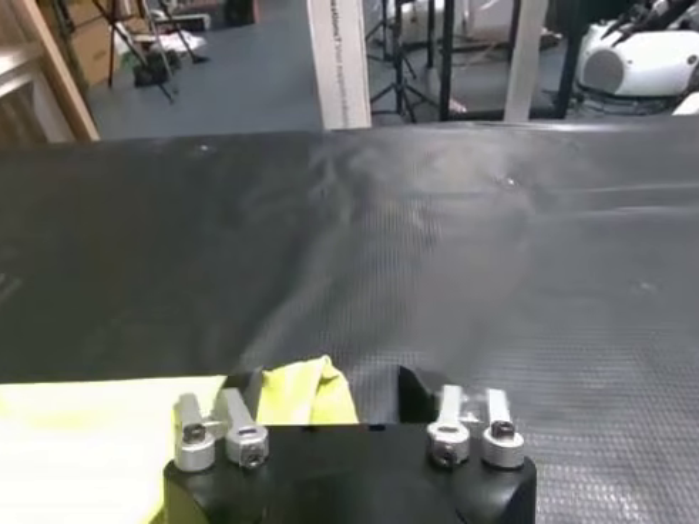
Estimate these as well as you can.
Find the distance between the spot at (279,121) and the camera.
a: 59.2 centimeters
b: 28.3 centimeters
c: 257.9 centimeters
d: 123.5 centimeters
Answer: c
The spot at (695,305) is less than 10 centimeters from camera, true?
a: No
b: Yes
Answer: a
The spot at (585,281) and the spot at (696,396): which is further from the camera?
a: the spot at (585,281)
b: the spot at (696,396)
Answer: a
